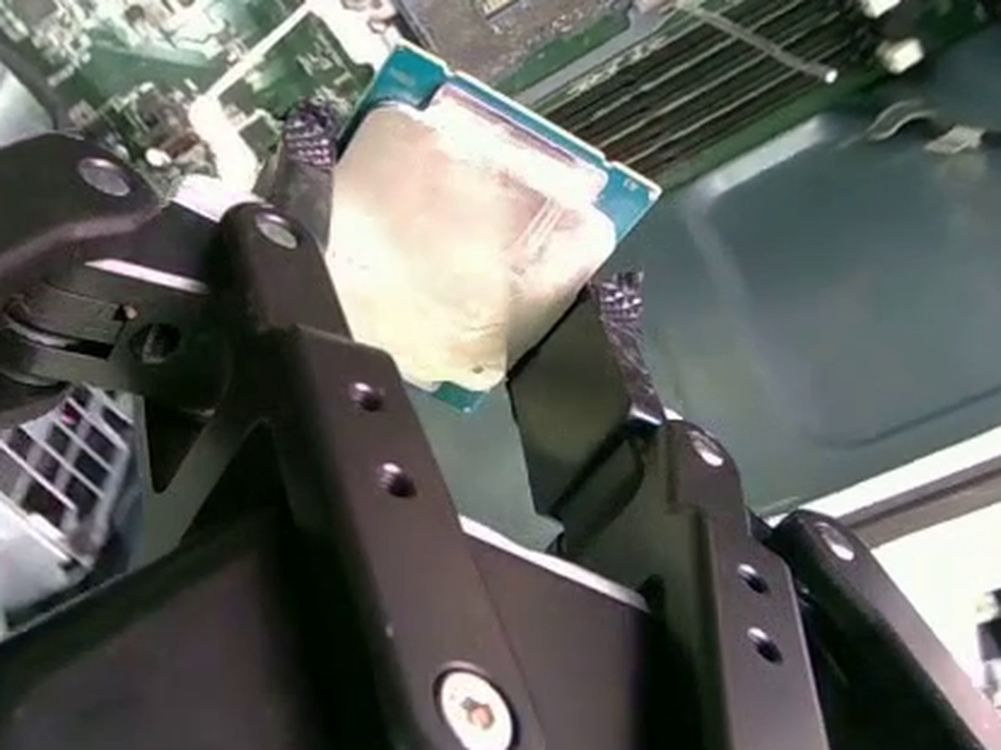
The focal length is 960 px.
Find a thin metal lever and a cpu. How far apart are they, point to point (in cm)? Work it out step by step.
Thin metal lever: at (758, 47), depth ≈ 28.7 cm
Cpu: at (459, 237), depth ≈ 14.1 cm
Difference across the image ≈ 12.5 cm
Depth difference = 28.7 − 14.1 = 14.6 cm
Total distance = √(difference across the image² + depth difference²) = √(12.5² + 14.6²) = 19.2 cm
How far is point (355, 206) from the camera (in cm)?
14.0
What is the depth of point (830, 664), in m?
0.10
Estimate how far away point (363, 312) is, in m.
0.15
